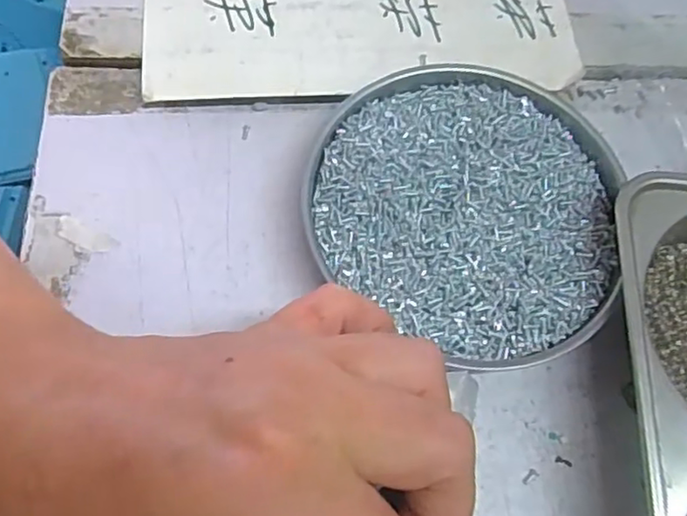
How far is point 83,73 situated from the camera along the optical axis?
1.000ft

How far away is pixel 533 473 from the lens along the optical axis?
0.254 metres

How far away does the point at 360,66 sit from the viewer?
305mm

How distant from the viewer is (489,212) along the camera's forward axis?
0.903 feet

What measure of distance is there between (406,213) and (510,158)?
54 mm

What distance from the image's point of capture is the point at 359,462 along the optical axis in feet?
0.522

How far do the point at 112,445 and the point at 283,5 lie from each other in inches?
9.56

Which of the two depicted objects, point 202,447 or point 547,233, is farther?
point 547,233

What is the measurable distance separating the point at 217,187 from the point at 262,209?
0.023 m

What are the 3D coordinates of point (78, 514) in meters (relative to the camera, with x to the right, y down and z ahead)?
(-0.057, 0.055, 0.139)

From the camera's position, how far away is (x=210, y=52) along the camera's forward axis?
30.5cm

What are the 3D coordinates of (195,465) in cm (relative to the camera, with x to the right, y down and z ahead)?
(-3.2, 4.5, 14.0)

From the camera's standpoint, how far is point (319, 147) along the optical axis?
0.275 meters

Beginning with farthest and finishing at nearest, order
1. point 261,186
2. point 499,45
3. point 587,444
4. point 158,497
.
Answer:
point 499,45 → point 261,186 → point 587,444 → point 158,497

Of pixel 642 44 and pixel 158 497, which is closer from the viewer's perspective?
pixel 158 497

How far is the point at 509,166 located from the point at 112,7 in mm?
204

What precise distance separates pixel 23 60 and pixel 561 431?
65.3cm

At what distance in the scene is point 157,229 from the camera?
0.280 m

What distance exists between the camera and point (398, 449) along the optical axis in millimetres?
163

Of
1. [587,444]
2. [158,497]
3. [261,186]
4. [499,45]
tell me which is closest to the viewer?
[158,497]

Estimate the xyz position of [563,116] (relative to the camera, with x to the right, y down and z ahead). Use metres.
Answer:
(0.100, -0.064, 0.292)

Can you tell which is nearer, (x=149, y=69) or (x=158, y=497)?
(x=158, y=497)

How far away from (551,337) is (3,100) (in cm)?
62.8
